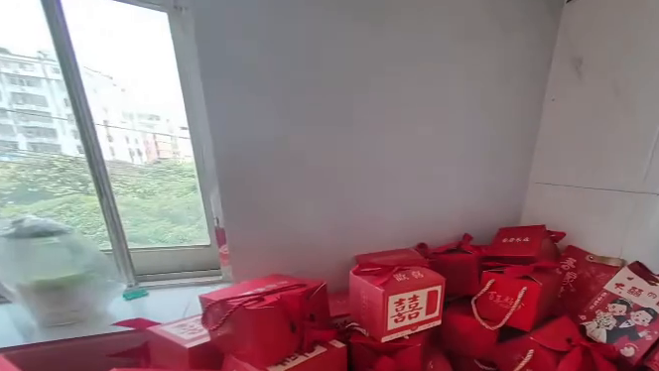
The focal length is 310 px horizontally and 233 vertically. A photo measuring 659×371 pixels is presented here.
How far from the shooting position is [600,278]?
1.161 ft

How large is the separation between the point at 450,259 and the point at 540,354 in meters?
0.219

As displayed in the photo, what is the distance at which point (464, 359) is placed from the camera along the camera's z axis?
0.396m

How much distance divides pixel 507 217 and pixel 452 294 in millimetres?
266

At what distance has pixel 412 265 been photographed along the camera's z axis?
0.394 m

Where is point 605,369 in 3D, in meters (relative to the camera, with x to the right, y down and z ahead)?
(0.289, 0.271, 0.227)

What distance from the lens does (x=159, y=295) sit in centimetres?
65.2

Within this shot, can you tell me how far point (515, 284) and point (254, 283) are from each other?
33.2cm

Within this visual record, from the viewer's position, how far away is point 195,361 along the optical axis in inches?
16.01

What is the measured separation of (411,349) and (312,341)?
0.380ft

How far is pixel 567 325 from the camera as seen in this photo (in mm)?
301

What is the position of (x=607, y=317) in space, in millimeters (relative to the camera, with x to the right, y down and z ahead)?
(364, 235, 300)

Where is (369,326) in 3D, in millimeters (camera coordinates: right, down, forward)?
(38, 230, 374)

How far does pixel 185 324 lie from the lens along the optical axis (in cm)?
47.6

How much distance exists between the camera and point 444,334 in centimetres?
44.1

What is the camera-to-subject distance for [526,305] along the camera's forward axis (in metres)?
0.329

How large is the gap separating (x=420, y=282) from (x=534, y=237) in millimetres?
229
